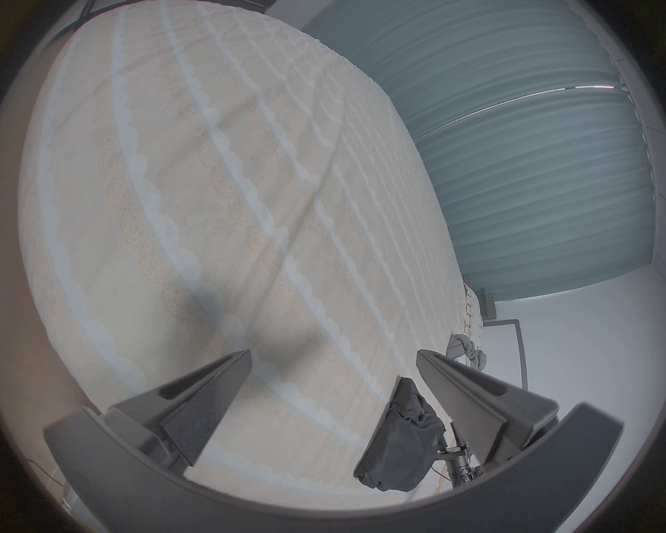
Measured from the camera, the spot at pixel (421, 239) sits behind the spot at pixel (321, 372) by 32.6 centimeters.
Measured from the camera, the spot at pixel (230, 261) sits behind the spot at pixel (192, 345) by 3.0 centimeters.
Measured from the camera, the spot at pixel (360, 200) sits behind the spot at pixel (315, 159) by 6.6 centimeters.
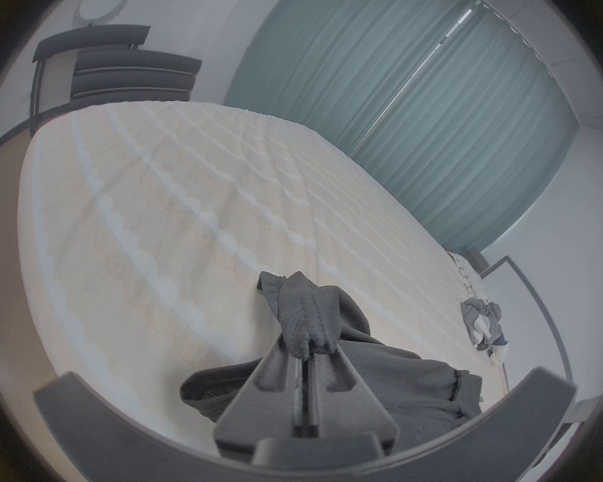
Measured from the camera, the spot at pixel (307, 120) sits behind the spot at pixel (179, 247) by 126.5 centimeters.
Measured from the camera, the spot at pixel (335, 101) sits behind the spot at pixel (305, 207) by 94.0 centimeters.
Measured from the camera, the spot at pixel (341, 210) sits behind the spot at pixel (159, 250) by 25.2 centimeters.
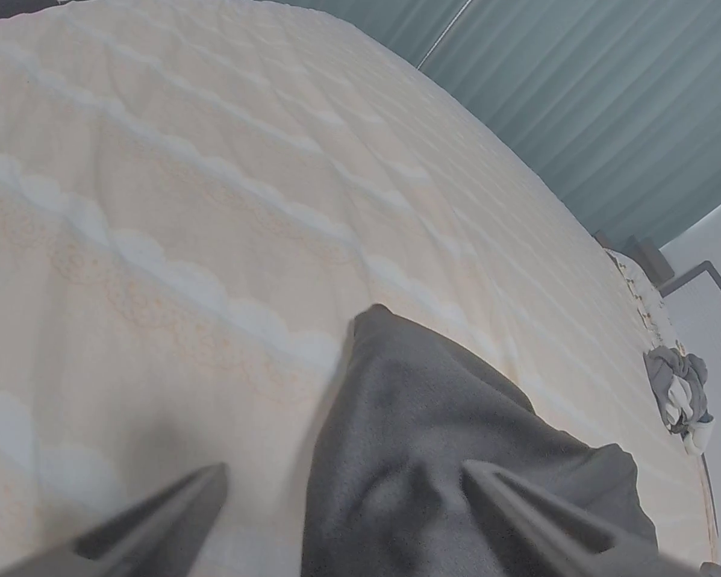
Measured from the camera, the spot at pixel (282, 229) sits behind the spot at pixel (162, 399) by 7.0 centimeters.
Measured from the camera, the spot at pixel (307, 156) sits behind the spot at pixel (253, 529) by 12.9 centimeters.
